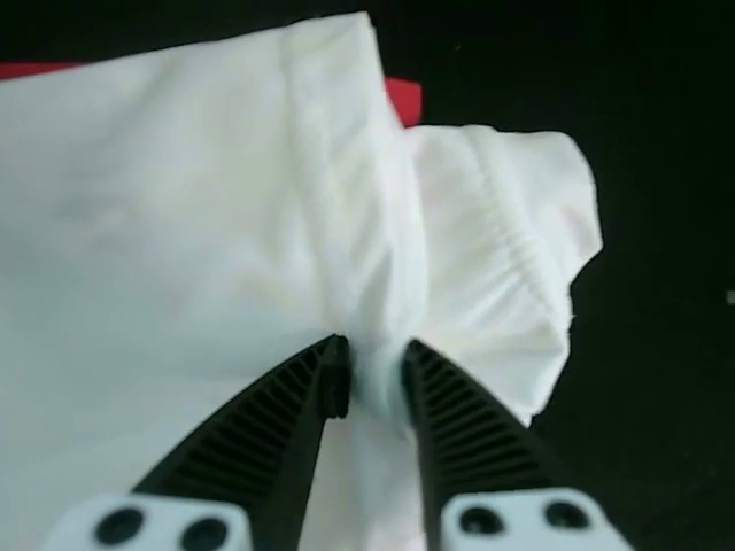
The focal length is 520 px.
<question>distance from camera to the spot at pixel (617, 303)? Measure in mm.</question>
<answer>191 mm</answer>
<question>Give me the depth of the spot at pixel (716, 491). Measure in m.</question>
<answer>0.188 m</answer>
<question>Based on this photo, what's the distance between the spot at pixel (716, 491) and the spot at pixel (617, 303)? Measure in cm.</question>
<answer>7.7 cm</answer>
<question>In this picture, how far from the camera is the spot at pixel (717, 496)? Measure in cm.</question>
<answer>18.8 cm</answer>
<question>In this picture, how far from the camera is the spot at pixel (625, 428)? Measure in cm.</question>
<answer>18.5 cm</answer>
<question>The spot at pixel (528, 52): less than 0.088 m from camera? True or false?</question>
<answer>false</answer>
